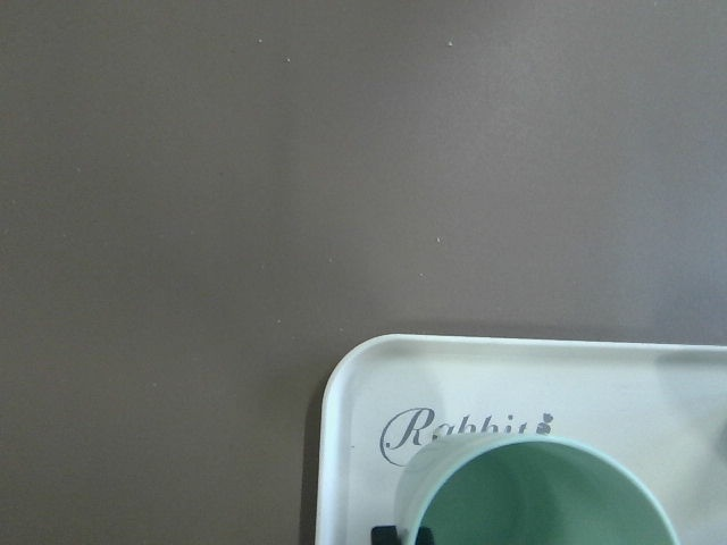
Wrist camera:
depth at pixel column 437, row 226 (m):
0.272
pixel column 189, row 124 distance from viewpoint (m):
0.260
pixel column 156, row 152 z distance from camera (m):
0.256
